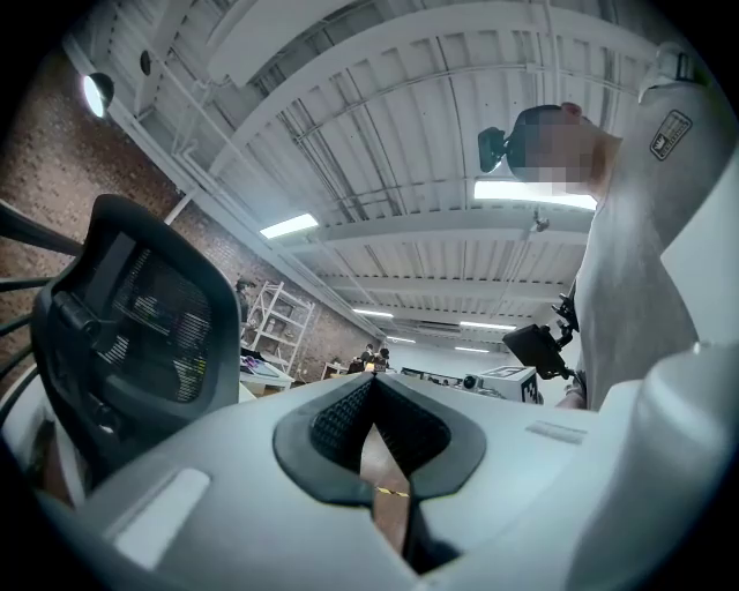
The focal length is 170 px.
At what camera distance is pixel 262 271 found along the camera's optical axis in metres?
3.349

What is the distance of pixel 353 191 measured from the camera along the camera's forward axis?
6.941 ft

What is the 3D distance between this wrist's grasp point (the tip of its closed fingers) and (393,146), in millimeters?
2041

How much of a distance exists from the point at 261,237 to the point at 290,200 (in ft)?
3.770

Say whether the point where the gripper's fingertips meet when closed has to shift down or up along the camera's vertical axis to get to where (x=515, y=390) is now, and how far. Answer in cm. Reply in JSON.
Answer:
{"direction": "down", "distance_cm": 6.0}

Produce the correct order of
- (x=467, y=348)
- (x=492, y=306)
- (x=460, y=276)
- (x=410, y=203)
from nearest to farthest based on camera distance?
1. (x=410, y=203)
2. (x=460, y=276)
3. (x=492, y=306)
4. (x=467, y=348)

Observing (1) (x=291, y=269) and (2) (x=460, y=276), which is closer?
(2) (x=460, y=276)

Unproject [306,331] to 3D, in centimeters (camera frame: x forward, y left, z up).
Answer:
(459.1, 181.5, -115.7)

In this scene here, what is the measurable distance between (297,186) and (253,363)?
2358 mm

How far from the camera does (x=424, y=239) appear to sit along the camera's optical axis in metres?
2.178

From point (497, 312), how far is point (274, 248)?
18.335 feet

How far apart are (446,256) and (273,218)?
3.326m

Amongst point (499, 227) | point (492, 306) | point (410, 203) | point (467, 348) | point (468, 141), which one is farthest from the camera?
point (467, 348)

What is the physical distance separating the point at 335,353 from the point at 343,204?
4782mm

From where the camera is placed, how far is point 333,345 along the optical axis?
5.540 meters

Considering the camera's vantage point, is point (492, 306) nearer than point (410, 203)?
No

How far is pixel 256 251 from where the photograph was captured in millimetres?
3160

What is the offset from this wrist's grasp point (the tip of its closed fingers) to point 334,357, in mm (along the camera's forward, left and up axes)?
(5476, 1283, -2210)

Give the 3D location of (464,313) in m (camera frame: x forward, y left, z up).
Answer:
(4.479, -2.560, -0.644)

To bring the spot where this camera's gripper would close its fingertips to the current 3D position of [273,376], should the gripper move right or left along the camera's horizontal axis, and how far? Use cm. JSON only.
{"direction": "left", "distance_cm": 84.6}

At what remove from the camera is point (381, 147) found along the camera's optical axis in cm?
150.0

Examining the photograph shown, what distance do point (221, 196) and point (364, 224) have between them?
2.542 metres

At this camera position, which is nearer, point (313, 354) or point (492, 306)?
point (492, 306)

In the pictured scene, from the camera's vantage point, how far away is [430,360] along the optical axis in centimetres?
471.6

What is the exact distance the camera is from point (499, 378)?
0.577 ft

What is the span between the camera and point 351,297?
552.1cm

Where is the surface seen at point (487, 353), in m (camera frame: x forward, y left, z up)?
(4.184, -3.216, -1.775)
